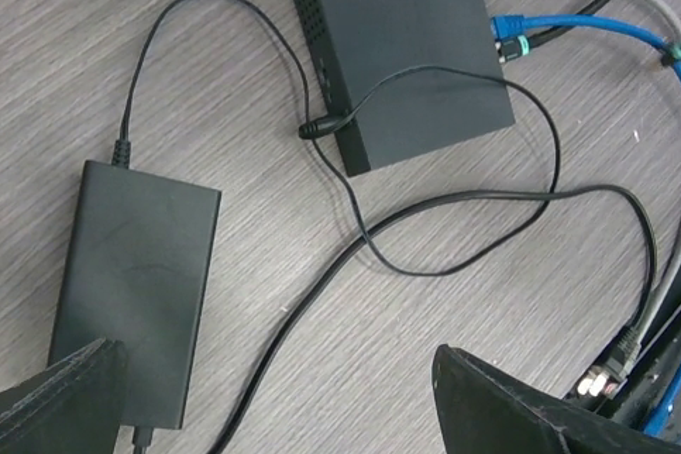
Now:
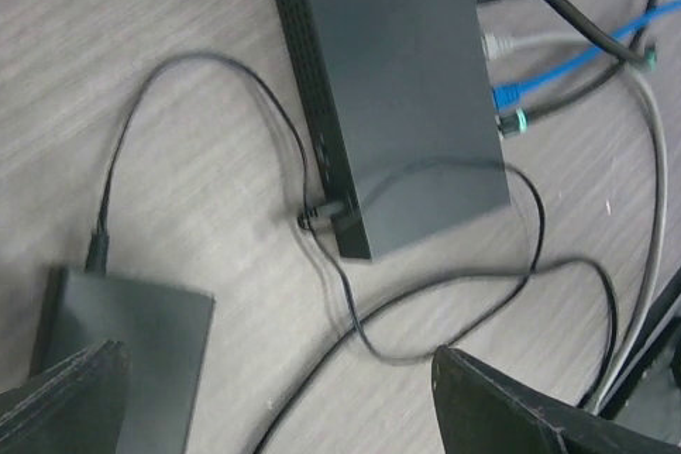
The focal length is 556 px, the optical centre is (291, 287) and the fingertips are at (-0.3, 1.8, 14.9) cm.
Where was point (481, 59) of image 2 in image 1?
out of view
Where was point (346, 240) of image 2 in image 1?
[349, 156]
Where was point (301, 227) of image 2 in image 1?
[306, 144]
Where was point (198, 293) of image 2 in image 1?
[206, 188]
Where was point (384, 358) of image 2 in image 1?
[397, 272]
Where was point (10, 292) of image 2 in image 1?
[50, 193]
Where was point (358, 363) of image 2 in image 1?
[371, 274]
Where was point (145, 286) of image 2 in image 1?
[160, 181]
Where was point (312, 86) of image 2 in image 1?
[310, 15]
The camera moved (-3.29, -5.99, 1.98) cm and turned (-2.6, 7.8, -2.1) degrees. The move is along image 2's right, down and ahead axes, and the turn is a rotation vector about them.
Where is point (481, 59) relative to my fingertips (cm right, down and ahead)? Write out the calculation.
Same point in image 1: out of view, so can't triangulate
Depth ≈ 28.3 cm
Right of the camera ≈ 9.8 cm
Down from the camera ≈ -11.7 cm
Offset = (right, down, depth) - fingertips = (9.8, -11.7, 28.3) - (-0.3, 1.8, 14.9) = (10.1, -13.5, 13.4) cm
Between the fingers? no
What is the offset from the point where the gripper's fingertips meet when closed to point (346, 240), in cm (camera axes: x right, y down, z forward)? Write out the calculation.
Same point in image 1: (349, 156)
Lens distortion: small
Without the rotation = (349, 156) rotated by (2.6, -7.8, 2.1) degrees = (279, 131)
Shift in y = 131 - 240 = -109 px
Pixels from centre = 131 - 287 = -156 px
Depth = (focal length * move down - pixels from centre * move ahead) / shift = (556 * (-5.99) - (-156) * 1.98) / (-109) = (-3330.44 - (-308.88)) / (-109) = -3021.56 / (-109) = 27.7 cm
Right of the camera = (x - centre x) * depth / focal length = (346 - 291) * 27.7 / 556 = 2.7 cm
Down from the camera = (y - centre y) * depth / focal length = (240 - 287) * 27.7 / 556 = -2.3 cm
Offset = (right, down, depth) - fingertips = (2.7, -2.3, 27.7) - (-0.3, 1.8, 14.9) = (3.0, -4.1, 12.8) cm
Between the fingers? no
